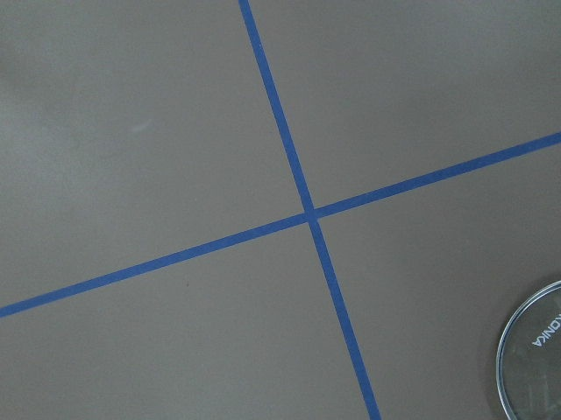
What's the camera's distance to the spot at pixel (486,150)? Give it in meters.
0.391 metres, roughly.
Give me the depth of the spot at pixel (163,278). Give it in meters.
0.412 metres.
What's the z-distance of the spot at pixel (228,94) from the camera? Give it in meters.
0.420 metres from the camera.
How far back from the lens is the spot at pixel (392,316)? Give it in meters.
It's roughly 0.388 metres from the lens.
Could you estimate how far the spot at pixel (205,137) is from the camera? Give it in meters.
Around 0.419 metres.
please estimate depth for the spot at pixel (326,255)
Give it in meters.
Maybe 0.399 metres.
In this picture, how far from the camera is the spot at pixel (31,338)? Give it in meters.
It's about 0.421 metres away.
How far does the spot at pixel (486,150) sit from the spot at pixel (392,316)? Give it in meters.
Somewhere around 0.184 metres.
